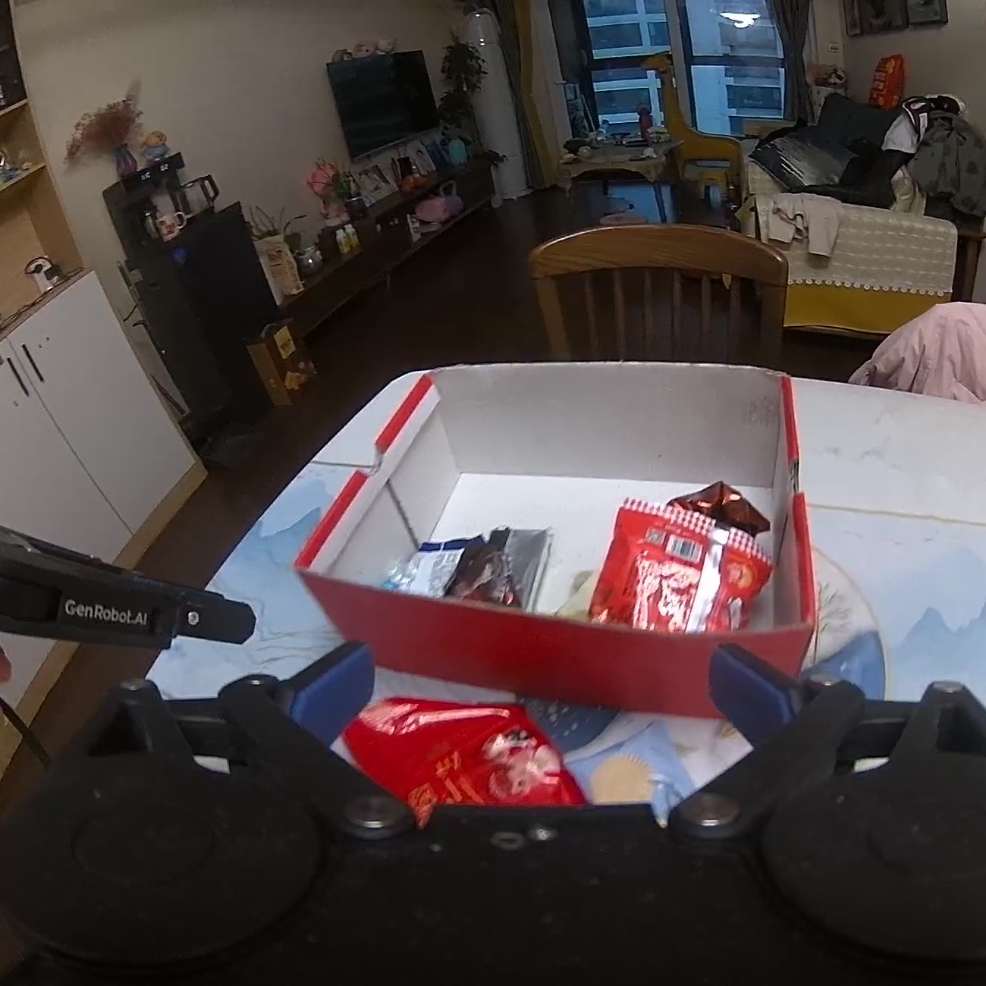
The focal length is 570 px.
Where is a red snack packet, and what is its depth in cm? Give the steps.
Pixel: (680, 573)
Edges: (607, 555), (753, 599)
Span in pixels = √((753 - 607)² + (599 - 555)²) = 152 px
Real span ≈ 9.0 cm
Distance from the camera = focal length × real span / span in pixels = 570 × 9.0 / 152 = 33.8 cm
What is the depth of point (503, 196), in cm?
420.9
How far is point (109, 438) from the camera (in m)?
1.570
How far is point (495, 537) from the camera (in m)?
0.422
